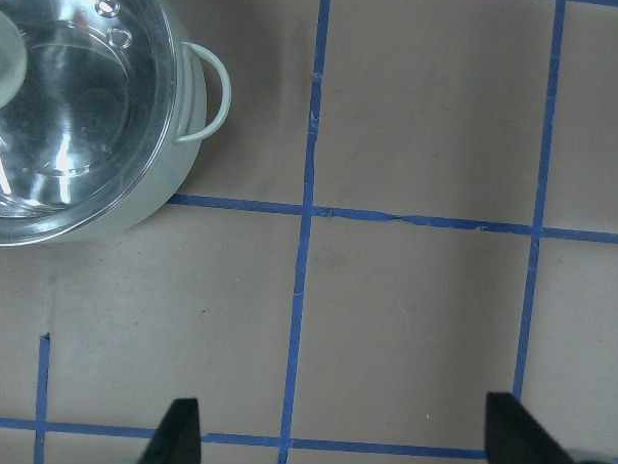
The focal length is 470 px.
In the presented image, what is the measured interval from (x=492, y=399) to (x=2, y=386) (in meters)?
0.50

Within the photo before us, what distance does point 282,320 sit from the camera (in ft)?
1.57

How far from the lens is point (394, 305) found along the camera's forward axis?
0.48 meters

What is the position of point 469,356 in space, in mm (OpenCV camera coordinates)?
(166, 129, 490)

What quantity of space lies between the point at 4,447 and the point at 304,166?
413mm

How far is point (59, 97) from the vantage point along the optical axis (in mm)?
394

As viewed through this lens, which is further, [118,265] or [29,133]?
[118,265]

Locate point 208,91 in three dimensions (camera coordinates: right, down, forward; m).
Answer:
(-0.098, -0.137, 0.461)

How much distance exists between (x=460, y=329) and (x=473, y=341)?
1.9cm

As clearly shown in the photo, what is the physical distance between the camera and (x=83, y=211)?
13.51 inches

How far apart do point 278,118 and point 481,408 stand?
0.36m

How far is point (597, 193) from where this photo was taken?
487 mm

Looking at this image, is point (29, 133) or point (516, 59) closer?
point (29, 133)

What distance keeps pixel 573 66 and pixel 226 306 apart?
1.401 feet

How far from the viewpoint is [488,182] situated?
0.48 meters

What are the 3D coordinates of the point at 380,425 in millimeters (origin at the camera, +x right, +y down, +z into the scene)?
(73, 200, 490)

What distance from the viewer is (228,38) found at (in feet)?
1.51

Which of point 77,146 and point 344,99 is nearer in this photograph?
point 77,146

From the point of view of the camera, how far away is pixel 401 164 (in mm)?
475

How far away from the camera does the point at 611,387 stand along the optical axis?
0.50 metres

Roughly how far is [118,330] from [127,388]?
0.197 ft
